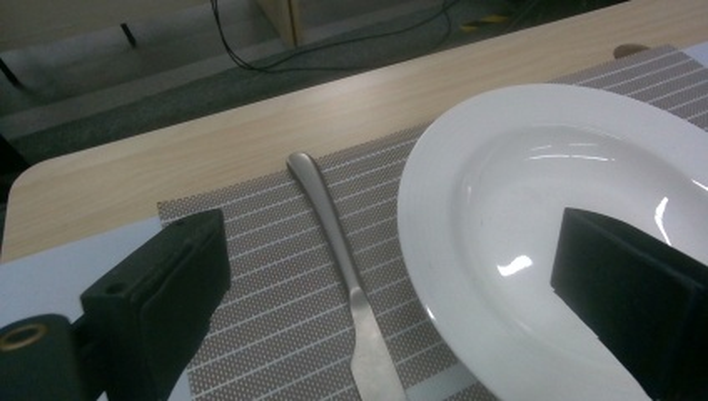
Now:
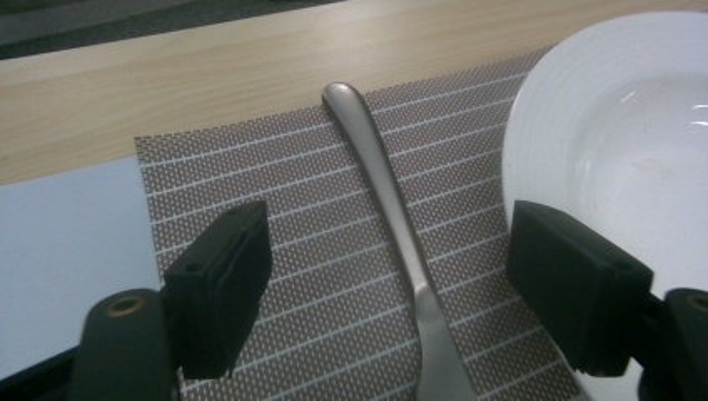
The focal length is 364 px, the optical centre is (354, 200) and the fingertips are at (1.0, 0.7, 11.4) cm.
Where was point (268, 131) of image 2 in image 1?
[249, 190]
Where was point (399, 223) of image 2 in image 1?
[340, 247]
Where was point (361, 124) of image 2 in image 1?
[314, 180]
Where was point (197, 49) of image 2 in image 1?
[200, 134]
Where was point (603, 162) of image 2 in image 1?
[486, 192]
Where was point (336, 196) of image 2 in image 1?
[297, 232]
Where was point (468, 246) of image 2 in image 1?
[392, 260]
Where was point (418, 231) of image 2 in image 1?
[355, 252]
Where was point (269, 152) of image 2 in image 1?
[250, 205]
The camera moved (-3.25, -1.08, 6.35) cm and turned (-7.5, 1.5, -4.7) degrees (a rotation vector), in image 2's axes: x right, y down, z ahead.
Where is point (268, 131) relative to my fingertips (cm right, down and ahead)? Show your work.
Match in image 1: (249, 190)
Lens distortion: small
Corrected for the turn = (249, 190) rotated by (7.5, -1.5, 4.7) degrees = (240, 132)
Disparity in x = 240 − 268 = -28 px
Pixels from centre = 240 − 354 = -114 px
Depth = (focal length × move right − pixels from centre × move ahead) ÷ disparity = (364 × (-3.25) − (-114) × 6.35) ÷ (-28) = (-1183 − (-723.9)) ÷ (-28) = -459.1 ÷ (-28) = 16.4 cm
Right of the camera = (x − centre x) × depth ÷ focal length = (268 − 354) × 16.4 ÷ 364 = -3.9 cm
Down from the camera = (y − centre y) × depth ÷ focal length = (131 − 200) × 16.4 ÷ 364 = -3.1 cm
From the fingertips = (right, down, depth) − fingertips = (-3.9, -3.1, 16.4) − (1.0, 0.7, 11.4) = (-4.9, -3.8, 5.0) cm
Between the fingers? no
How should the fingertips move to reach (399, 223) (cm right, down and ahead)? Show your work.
Match in image 1: (340, 247)
Lens distortion: small
Corrected for the turn = (340, 247) rotated by (7.5, -1.5, 4.7) degrees = (329, 197)
Disparity in x = 329 − 399 = -70 px
Pixels from centre = 329 − 354 = -25 px
Depth = (focal length × move right − pixels from centre × move ahead) ÷ disparity = (364 × (-3.25) − (-25) × 6.35) ÷ (-70) = (-1183 − (-158.75)) ÷ (-70) = -1024.25 ÷ (-70) = 14.6 cm
Right of the camera = (x − centre x) × depth ÷ focal length = (399 − 354) × 14.6 ÷ 364 = 1.8 cm
Down from the camera = (y − centre y) × depth ÷ focal length = (223 − 200) × 14.6 ÷ 364 = 0.9 cm
From the fingertips = (right, down, depth) − fingertips = (1.8, 0.9, 14.6) − (1.0, 0.7, 11.4) = (0.8, 0.2, 3.2) cm
Between the fingers? no
